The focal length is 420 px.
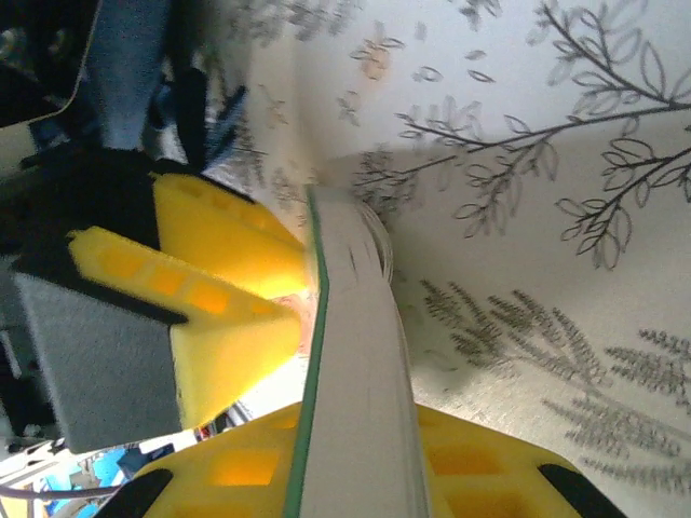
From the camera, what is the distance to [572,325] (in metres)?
0.09

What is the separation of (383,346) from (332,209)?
0.06 metres

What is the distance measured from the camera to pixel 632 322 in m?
0.07

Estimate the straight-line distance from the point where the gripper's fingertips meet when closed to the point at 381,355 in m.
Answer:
0.04

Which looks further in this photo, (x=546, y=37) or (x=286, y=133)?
(x=286, y=133)

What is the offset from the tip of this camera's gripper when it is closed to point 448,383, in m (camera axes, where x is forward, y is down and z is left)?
(0.027, 0.000, -0.027)

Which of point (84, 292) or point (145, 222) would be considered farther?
point (145, 222)

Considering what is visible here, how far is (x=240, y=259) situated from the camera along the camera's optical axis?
15.4cm

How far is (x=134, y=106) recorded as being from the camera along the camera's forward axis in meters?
0.20

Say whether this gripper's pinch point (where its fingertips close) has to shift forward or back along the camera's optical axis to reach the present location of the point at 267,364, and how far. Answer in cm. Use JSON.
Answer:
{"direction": "forward", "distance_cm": 2.7}

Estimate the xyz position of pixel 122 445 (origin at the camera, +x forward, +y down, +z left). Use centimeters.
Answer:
(11.1, 5.0, 6.0)

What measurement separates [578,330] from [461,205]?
3.7 centimetres

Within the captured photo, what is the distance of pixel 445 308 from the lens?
0.11 metres

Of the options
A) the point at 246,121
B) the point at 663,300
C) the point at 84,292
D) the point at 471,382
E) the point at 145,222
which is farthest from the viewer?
the point at 246,121

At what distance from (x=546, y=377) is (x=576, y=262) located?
0.03m

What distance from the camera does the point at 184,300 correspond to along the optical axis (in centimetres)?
10.5

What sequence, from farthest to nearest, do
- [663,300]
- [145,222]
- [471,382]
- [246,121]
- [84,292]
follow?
[246,121]
[145,222]
[471,382]
[84,292]
[663,300]

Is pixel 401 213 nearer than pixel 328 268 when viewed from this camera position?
No

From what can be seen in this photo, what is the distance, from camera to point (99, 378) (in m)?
0.10

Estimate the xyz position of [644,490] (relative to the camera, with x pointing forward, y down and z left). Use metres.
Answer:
(0.082, 0.045, -0.058)

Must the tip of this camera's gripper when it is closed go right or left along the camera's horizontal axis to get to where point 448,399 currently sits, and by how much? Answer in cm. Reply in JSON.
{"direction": "right", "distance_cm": 2.8}

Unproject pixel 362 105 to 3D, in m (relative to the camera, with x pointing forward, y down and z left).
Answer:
(0.119, -0.043, -0.004)

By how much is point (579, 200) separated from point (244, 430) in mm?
74

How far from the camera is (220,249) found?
15.2cm

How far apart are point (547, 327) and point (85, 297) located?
10.0 centimetres

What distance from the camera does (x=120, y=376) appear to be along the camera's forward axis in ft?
0.33
